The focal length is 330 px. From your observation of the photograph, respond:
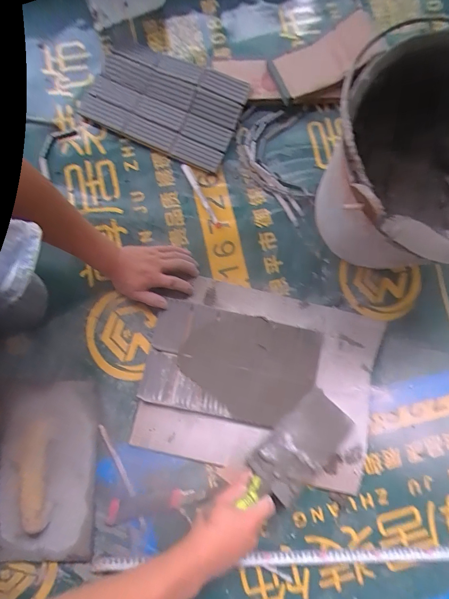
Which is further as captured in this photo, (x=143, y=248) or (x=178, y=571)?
(x=143, y=248)

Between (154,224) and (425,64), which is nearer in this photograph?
(425,64)

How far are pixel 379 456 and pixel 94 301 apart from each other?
599mm

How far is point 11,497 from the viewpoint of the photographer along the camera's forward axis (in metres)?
0.552

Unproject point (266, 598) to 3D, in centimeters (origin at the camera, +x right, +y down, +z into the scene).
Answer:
(7.3, 51.6, 56.9)

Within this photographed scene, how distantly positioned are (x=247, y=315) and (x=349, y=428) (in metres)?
0.261

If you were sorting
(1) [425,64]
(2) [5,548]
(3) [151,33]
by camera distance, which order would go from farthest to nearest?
(3) [151,33]
(2) [5,548]
(1) [425,64]

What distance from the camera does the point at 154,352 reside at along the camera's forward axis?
59.0cm

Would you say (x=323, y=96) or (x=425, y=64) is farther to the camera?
(x=323, y=96)

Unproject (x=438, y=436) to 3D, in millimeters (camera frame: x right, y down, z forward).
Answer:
(403, 258, 621)

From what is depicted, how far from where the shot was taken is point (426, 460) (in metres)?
0.614

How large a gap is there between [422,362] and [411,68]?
491mm

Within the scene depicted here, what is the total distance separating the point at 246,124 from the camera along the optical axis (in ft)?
2.179

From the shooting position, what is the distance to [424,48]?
0.413 m

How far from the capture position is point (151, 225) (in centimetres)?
62.6

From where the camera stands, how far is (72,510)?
1.826ft

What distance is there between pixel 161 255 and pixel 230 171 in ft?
0.715

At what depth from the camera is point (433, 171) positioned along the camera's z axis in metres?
0.564

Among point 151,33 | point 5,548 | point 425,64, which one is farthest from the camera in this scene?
point 151,33

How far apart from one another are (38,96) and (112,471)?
706 millimetres

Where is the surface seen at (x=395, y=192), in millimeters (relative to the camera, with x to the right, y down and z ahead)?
(283, -177, 547)

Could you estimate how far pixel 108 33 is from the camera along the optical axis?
668 mm

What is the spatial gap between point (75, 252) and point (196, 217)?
231mm
